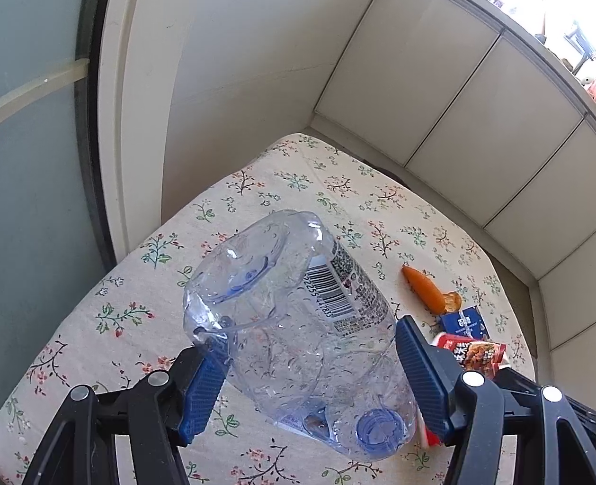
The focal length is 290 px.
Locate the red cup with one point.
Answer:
(475, 353)

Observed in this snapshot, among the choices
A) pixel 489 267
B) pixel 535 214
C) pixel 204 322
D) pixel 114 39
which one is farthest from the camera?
pixel 535 214

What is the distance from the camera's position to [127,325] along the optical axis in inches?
8.27

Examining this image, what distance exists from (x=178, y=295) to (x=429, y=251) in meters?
0.352

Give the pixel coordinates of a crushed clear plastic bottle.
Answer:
(299,313)

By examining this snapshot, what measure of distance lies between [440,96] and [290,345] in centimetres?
96.0

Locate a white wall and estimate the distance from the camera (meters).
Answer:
(247, 57), 0.447 meters

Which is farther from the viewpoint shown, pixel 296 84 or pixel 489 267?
pixel 296 84

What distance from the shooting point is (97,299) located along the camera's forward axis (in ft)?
0.688

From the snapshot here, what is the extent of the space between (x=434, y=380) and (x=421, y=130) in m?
0.984

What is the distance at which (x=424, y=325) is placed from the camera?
1.092 feet

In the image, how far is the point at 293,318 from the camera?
103 millimetres

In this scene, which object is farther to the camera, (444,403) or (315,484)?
(315,484)

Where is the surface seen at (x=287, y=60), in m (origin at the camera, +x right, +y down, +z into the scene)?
(-0.031, -0.420, 0.584)

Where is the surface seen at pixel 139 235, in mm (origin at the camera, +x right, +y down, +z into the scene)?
(-171, -8, 282)

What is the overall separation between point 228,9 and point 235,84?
6.71 inches

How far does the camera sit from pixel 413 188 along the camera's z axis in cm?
104.5

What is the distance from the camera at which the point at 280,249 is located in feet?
0.335

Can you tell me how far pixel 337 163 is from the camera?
47.4cm

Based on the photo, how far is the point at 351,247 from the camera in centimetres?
36.1
